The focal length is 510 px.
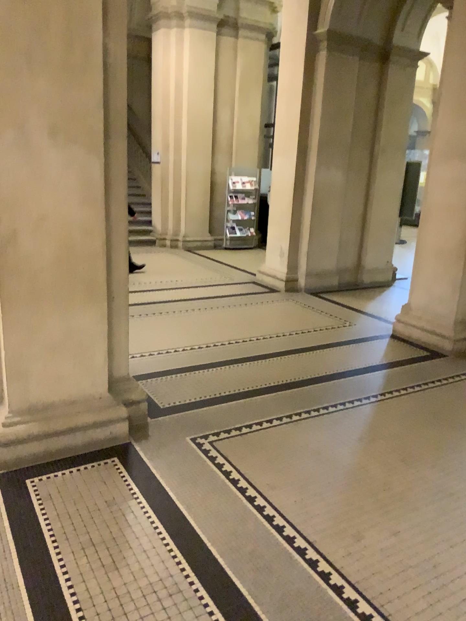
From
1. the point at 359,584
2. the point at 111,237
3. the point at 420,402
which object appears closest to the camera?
the point at 359,584

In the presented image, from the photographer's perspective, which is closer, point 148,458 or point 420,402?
point 148,458

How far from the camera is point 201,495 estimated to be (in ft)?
8.38

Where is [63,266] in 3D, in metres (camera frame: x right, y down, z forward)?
(-0.88, -0.19, 2.68)

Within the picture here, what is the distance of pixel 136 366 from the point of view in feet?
13.6

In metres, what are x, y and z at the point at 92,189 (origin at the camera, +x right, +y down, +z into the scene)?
(-0.72, -0.59, 2.66)

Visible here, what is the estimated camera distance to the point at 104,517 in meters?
2.36

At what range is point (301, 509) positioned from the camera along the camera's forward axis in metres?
2.48

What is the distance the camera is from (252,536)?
7.50 ft

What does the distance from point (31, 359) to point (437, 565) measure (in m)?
2.16

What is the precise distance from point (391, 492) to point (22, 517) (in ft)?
5.90

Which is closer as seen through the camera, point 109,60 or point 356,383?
point 109,60

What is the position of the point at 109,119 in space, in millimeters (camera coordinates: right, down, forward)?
(-641, -965, 2686)

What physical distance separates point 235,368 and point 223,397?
56 centimetres

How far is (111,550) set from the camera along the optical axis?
2.16m

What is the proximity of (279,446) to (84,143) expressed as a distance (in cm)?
201

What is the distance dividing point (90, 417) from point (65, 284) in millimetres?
770

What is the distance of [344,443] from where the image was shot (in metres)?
3.13

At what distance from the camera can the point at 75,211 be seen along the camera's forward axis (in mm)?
2645

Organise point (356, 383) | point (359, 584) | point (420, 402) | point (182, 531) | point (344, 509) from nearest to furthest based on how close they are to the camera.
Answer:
point (359, 584), point (182, 531), point (344, 509), point (420, 402), point (356, 383)

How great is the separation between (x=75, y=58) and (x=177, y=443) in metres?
2.13

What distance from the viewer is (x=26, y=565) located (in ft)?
6.74
